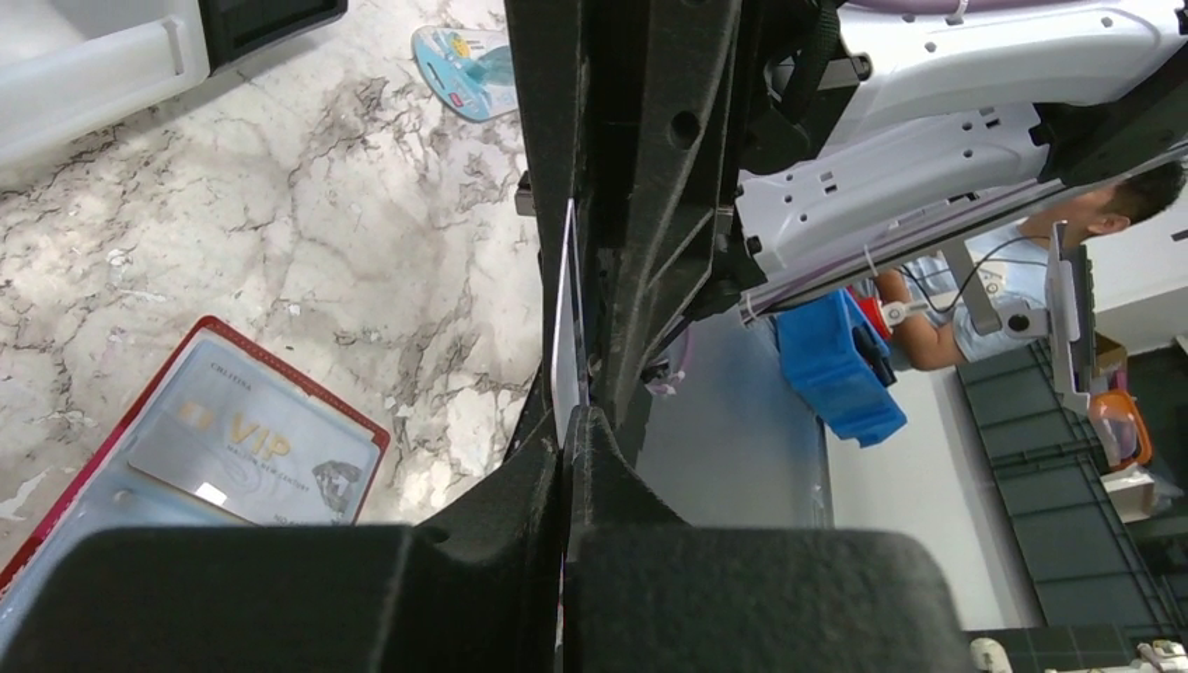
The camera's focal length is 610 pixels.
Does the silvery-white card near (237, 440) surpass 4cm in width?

yes

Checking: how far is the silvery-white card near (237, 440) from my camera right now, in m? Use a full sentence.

The silvery-white card near (237, 440) appears at a camera distance of 0.246m.

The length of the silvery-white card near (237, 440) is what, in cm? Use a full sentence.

The object referred to as the silvery-white card near (237, 440) is roughly 9.3cm long.

